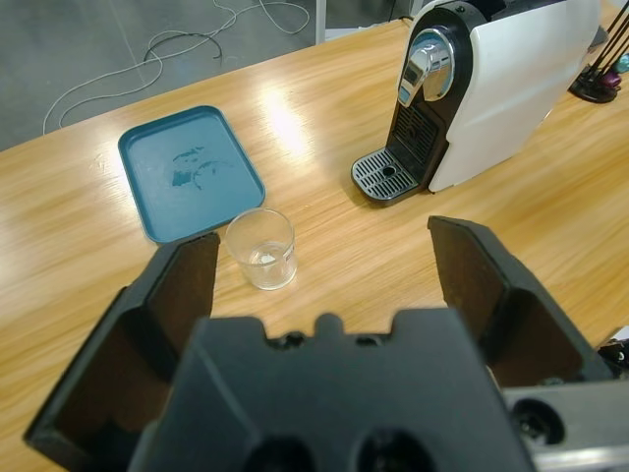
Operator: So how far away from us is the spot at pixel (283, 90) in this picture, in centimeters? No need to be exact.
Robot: 53
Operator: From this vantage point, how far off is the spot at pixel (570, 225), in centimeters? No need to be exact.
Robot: 41
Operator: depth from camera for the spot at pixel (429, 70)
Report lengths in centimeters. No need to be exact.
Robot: 28
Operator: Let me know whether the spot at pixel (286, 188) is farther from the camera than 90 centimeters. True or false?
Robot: False
